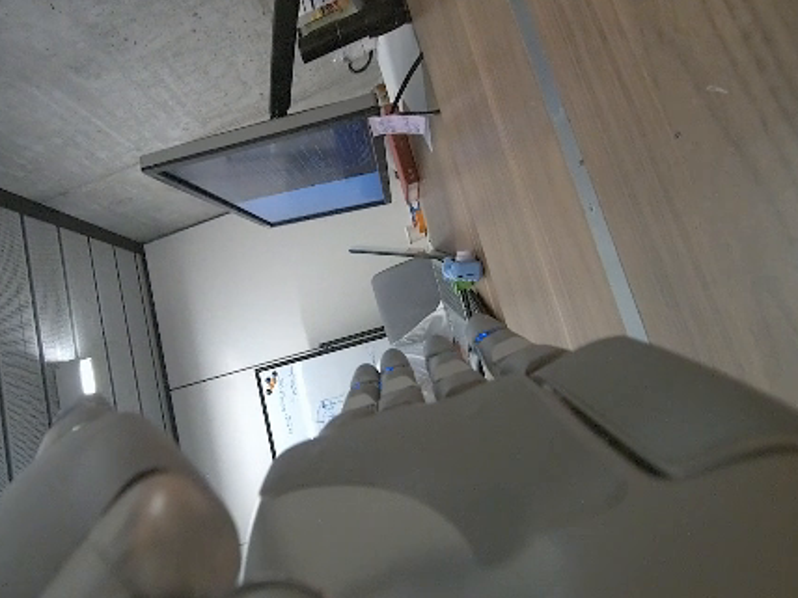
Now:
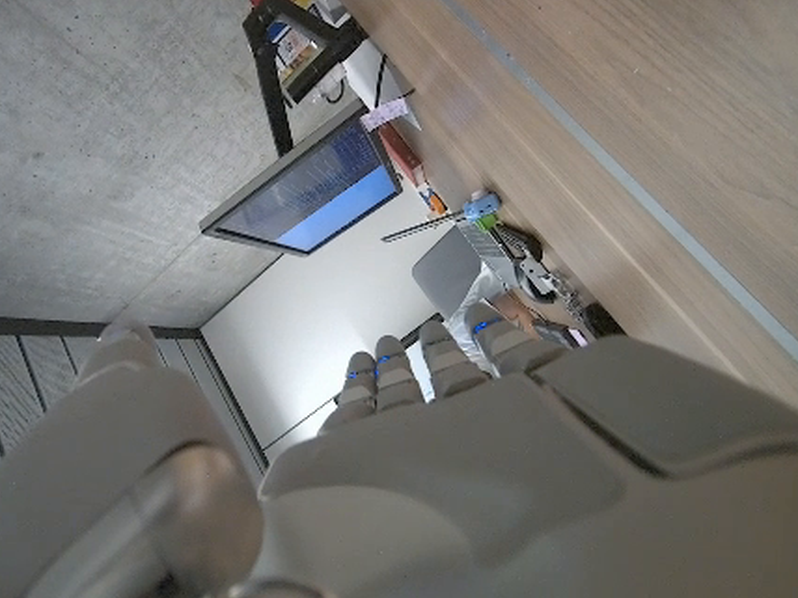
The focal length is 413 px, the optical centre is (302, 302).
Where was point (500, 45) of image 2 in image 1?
[576, 137]
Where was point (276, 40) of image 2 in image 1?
out of view
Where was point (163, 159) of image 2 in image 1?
[146, 50]
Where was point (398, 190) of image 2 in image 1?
[385, 199]
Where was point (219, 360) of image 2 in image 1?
[153, 283]
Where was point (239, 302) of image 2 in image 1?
[192, 235]
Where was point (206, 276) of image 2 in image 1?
[163, 194]
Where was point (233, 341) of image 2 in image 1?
[176, 272]
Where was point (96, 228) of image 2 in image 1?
[45, 95]
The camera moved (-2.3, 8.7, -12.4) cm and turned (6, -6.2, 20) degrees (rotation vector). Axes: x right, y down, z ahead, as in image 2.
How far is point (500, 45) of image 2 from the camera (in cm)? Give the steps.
Match in image 1: (576, 137)
Lens distortion: small, but non-square pixels can throw off triangulation
Depth by eye ≈ 36.0 cm
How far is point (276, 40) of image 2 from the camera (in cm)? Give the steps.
Match in image 1: out of view, so can't triangulate
Depth by eye ≈ 107.0 cm
